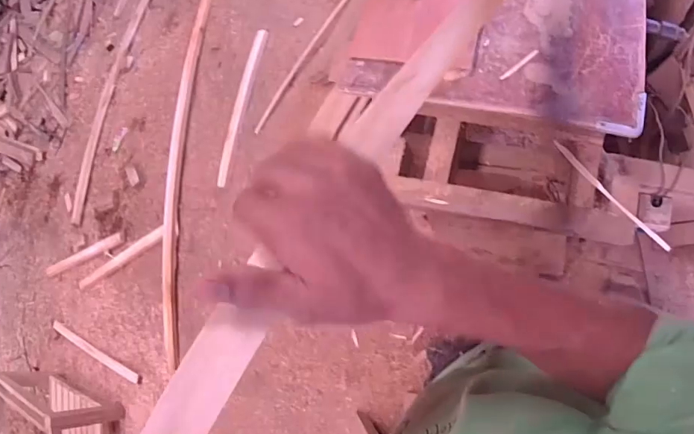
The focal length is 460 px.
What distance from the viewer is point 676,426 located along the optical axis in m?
0.196

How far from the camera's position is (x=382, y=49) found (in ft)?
2.708

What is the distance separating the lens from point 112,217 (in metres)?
2.010

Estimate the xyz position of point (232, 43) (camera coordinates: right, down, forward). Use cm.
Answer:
(-55.7, -75.9, 194.0)

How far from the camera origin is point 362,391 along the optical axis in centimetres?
148.8

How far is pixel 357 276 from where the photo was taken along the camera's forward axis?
0.270 meters

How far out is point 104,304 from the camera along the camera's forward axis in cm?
191.2

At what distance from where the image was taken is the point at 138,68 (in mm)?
2106

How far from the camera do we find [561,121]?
71.7cm

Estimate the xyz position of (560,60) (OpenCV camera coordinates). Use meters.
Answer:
(0.369, -0.283, 0.716)

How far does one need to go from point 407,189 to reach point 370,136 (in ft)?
1.704

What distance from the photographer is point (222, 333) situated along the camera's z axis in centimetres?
26.5

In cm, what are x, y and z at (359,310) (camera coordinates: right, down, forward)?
(0.6, 5.6, 27.5)
